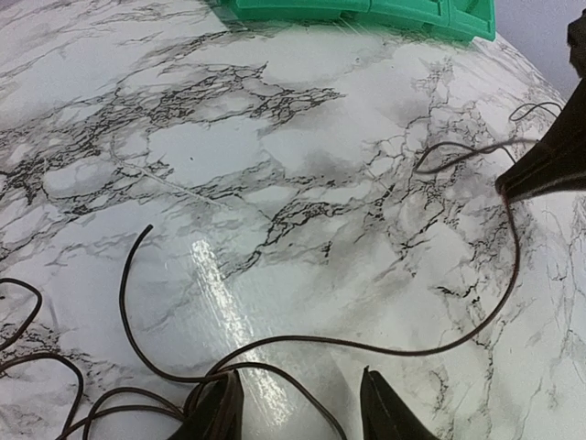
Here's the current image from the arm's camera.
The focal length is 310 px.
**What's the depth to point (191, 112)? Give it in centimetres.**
~15.4 cm

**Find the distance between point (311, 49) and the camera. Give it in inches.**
~8.4 in

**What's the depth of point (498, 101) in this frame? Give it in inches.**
~10.5 in

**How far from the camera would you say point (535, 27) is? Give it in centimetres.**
~42.3 cm

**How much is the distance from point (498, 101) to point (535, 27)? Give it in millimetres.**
~427 mm

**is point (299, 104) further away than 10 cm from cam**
yep

